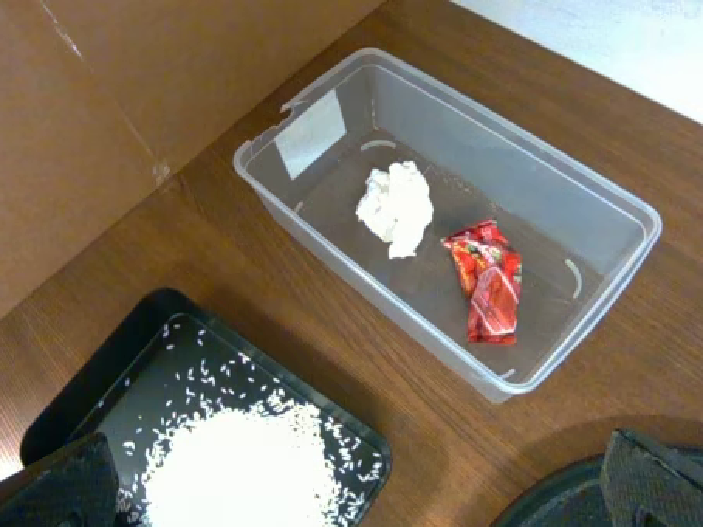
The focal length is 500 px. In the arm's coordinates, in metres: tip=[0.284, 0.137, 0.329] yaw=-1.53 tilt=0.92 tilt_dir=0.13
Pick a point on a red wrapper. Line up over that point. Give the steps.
Red wrapper: at (483, 256)
Where the gripper would land: (407, 513)
Gap right in the picture ~ 0.072 m
Gap up in the picture ~ 0.205 m
Picture right, in the arm's axes = (cos(yaw), sin(yaw)) = (cos(-1.53), sin(-1.53)) = (0.041, -0.999)
Picture up, in the arm's axes = (-sin(yaw), cos(yaw)) = (0.999, 0.041)
Move = gap right * picture right + gap up * picture up = 0.072 * (0.041, -0.999) + 0.205 * (0.999, 0.041) = (0.208, -0.064) m
Target = tip + move = (0.284, 0.137) + (0.208, -0.064) = (0.492, 0.073) m
Length of the move = sqrt(0.208**2 + (-0.064)**2) = 0.218 m
Already lined up (within 0.02 m)? 0.218 >= 0.02, so no
